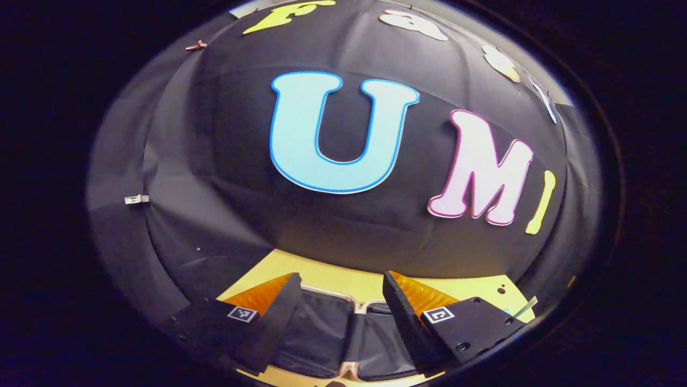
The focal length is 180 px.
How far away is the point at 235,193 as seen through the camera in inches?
17.67

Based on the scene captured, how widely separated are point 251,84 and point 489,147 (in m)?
0.629

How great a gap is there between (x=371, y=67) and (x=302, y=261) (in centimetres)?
70.6

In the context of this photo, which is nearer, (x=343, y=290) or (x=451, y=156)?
(x=451, y=156)

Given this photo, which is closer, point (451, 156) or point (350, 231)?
point (451, 156)

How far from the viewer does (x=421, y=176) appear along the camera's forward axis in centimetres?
36.0

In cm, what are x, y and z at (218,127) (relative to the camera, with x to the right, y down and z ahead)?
(-36.8, -22.7, 35.4)

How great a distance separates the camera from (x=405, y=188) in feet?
1.227

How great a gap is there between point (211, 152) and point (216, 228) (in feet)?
0.967

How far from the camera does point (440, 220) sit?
0.399 meters

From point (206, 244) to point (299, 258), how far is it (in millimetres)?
375

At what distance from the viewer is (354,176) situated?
0.366 metres

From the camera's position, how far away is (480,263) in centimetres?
46.5

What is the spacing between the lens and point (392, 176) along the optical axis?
0.364 meters

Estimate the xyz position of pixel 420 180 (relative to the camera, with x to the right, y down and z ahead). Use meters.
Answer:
(0.164, -0.043, 0.364)

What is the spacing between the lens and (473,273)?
499 millimetres

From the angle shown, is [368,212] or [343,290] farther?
[343,290]
